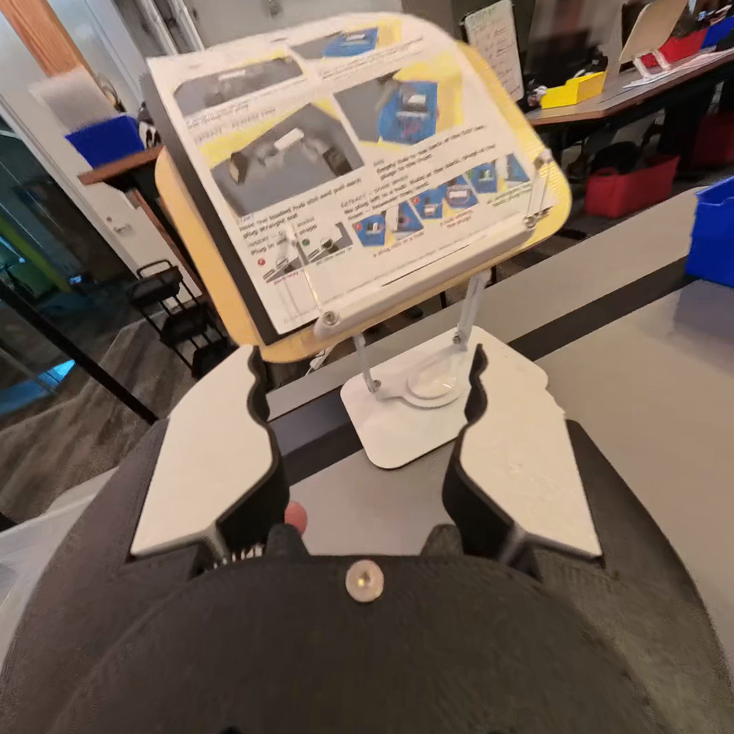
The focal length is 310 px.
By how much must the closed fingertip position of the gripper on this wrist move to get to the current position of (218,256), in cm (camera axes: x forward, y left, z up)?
(11.7, 12.6, 8.2)

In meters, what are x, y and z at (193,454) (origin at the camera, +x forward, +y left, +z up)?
(0.075, 0.042, -0.021)

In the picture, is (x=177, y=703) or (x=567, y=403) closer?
(x=177, y=703)

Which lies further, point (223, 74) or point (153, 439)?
point (223, 74)

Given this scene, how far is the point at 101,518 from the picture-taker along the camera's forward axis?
2.43 inches

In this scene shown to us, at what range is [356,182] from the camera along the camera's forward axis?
0.274 m

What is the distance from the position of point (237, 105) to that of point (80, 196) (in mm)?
3853

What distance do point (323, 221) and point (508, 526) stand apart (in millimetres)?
268

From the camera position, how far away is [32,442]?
7.273 ft

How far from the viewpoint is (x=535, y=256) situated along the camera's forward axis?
6.924 feet

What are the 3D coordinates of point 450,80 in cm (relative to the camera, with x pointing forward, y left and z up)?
(29.6, -8.0, 27.5)

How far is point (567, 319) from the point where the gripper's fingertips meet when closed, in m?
0.388

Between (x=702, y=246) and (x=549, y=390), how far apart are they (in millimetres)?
274

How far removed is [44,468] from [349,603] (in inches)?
110.95

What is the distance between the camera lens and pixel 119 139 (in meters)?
1.049

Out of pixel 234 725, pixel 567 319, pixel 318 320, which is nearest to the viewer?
pixel 234 725

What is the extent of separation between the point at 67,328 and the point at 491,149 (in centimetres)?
547.8

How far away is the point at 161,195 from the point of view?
26.5 centimetres

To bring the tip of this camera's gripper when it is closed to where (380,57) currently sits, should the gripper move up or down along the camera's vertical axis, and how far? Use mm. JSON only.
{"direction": "up", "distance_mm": 293}

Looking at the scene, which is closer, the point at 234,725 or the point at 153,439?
the point at 234,725

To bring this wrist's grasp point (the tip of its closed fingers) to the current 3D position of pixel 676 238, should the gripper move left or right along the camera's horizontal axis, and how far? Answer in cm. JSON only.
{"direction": "right", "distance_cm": 48.0}

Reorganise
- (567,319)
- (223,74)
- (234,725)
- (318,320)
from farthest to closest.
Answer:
(567,319)
(223,74)
(318,320)
(234,725)

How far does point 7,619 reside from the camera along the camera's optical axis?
0.280 meters

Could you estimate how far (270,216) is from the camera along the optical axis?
26.5 cm

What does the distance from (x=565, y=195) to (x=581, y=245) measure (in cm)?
31.8

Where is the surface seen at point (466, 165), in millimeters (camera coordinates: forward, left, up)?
(280, -91, 184)

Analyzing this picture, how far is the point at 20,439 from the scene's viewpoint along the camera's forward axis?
2312 millimetres
